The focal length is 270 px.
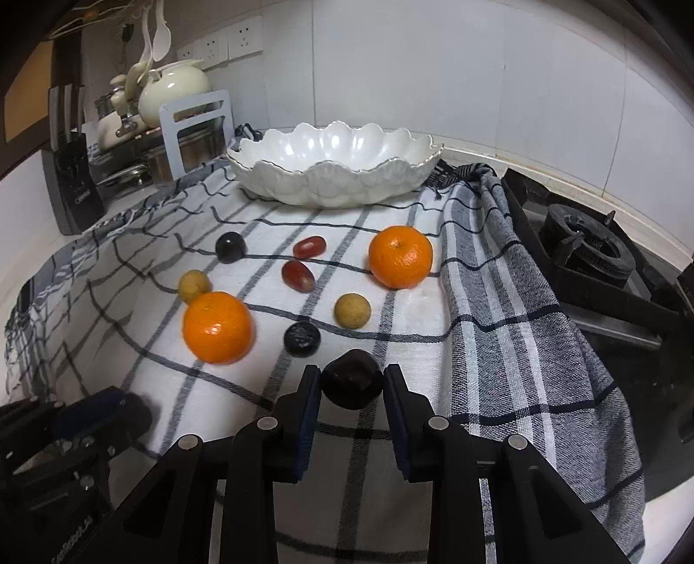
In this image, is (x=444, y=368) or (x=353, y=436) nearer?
(x=353, y=436)

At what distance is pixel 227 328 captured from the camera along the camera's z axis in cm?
13.7

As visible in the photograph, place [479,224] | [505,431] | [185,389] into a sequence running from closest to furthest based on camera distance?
[505,431], [185,389], [479,224]

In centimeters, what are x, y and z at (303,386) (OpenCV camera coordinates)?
(-1.7, 4.1, 10.0)

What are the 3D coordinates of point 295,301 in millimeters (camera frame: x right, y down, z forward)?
(-37, 14, 191)

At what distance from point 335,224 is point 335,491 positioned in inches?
9.26

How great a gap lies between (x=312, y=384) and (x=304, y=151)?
16.24 inches

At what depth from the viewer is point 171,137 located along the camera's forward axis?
1.107 feet

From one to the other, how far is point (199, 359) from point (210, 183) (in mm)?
335

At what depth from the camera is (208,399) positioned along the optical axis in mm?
131

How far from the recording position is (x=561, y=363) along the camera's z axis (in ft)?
0.387

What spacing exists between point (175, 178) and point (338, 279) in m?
0.389

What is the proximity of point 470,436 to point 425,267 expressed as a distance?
12.7 centimetres

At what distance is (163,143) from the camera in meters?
0.337

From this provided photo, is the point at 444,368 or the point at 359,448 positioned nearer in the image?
the point at 359,448

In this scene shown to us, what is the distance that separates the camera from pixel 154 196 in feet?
1.168

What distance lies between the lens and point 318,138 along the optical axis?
0.423 m

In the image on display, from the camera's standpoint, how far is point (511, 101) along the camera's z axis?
1.041ft

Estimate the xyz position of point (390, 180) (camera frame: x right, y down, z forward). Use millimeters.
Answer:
(42, -100, 249)

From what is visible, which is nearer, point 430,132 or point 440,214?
point 440,214

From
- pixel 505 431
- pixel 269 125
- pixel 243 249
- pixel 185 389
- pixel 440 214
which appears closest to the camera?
pixel 505 431

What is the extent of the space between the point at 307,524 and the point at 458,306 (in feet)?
0.500

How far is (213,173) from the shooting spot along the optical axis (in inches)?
15.41
